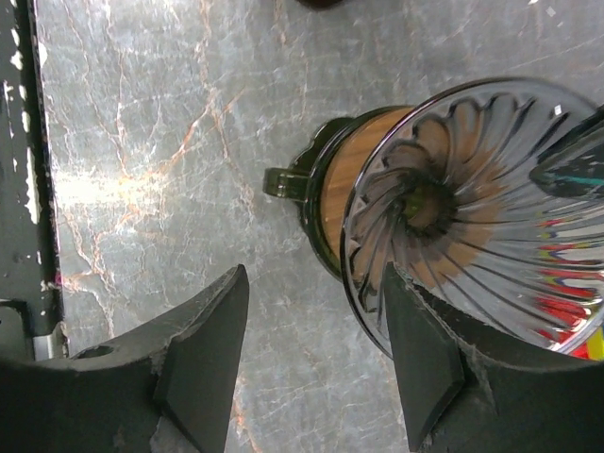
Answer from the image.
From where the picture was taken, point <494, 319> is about 160 millimeters away.
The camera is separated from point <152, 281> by 286 millimeters.
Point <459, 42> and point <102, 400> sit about 318 millimeters from each other.
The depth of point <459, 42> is 291 millimeters.
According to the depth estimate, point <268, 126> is 278 millimeters from the camera.
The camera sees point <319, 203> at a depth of 204 millimeters.
